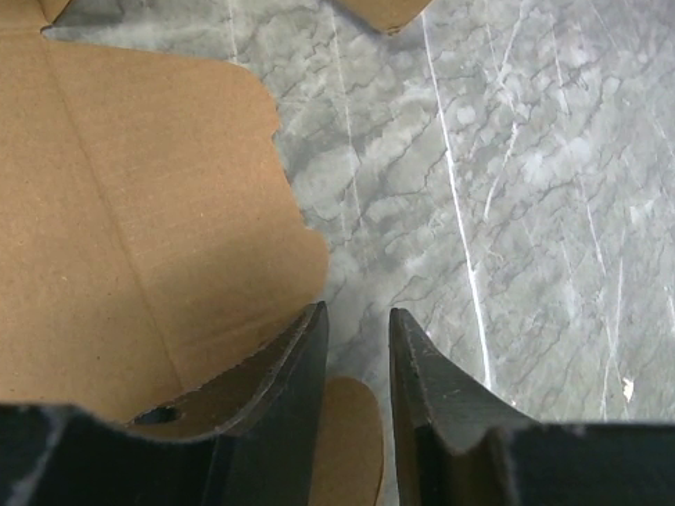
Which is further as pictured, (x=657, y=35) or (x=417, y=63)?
(x=657, y=35)

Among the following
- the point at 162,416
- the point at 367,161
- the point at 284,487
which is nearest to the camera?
the point at 162,416

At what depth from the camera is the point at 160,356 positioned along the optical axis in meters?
0.132

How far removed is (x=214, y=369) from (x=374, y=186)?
7.4 centimetres

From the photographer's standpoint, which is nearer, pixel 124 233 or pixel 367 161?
pixel 124 233

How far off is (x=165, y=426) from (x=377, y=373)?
0.098 metres

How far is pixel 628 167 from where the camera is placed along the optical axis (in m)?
0.247

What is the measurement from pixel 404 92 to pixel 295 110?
44 millimetres

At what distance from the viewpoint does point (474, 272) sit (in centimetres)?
18.7

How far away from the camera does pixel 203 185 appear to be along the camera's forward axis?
0.144 m

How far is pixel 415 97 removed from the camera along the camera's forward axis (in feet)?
0.613

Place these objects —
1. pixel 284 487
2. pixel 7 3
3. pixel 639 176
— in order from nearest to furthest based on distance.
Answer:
pixel 284 487, pixel 7 3, pixel 639 176

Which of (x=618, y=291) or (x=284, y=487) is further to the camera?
(x=618, y=291)

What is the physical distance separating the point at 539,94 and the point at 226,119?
13.9 centimetres

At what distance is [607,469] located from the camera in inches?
1.20

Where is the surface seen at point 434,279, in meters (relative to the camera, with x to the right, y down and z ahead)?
(0.032, 0.009, 0.178)

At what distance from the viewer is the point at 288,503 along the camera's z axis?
0.105m

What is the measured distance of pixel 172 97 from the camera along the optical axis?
144 millimetres

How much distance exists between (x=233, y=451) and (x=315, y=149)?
113mm

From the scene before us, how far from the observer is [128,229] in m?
0.133

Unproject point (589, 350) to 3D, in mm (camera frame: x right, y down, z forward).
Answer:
(102, 39, 211)

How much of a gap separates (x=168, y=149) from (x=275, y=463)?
0.283 ft

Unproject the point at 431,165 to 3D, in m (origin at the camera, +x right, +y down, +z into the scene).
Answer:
(0.033, -0.030, 0.186)
